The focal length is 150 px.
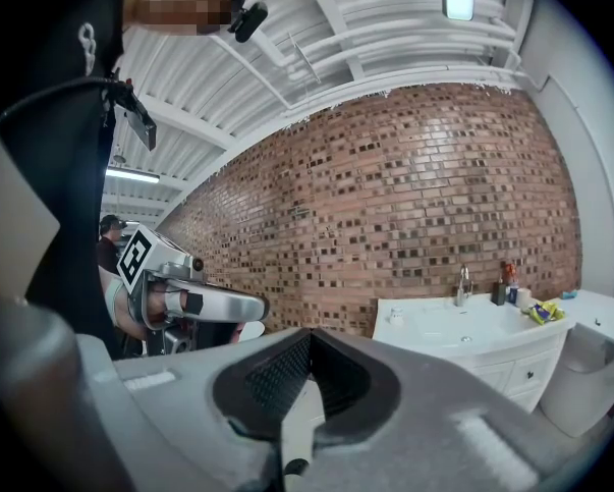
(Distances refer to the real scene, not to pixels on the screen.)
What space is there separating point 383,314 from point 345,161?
107.7 cm

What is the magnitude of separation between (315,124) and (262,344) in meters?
1.622

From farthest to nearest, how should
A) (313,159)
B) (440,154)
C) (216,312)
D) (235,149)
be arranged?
(235,149)
(313,159)
(440,154)
(216,312)

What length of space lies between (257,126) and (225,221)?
1312mm

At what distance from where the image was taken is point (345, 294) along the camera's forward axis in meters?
1.044

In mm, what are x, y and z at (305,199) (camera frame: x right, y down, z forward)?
(-9, -381, 1220)

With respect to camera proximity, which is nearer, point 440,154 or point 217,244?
point 440,154

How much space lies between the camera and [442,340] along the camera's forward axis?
46.2cm

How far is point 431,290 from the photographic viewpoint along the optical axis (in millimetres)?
774

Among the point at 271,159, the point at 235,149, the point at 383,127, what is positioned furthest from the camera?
the point at 235,149

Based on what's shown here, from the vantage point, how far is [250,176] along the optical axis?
1.563 meters

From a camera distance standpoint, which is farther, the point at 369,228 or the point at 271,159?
the point at 271,159

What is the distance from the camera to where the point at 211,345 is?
0.148 m

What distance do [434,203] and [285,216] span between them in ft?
3.659

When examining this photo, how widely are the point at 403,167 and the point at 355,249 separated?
65.2cm

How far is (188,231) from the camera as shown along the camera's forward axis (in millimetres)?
2358

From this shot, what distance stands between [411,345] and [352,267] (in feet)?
1.998

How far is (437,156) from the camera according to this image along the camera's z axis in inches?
29.50

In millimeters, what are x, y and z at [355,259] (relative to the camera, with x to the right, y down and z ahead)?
(334, 90, 1018)

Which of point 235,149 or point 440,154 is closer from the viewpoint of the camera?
point 440,154

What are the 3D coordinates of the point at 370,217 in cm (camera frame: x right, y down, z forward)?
(42.3, -19.3, 97.8)

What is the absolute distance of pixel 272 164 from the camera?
1418 millimetres

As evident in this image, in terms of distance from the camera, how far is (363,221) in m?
1.001
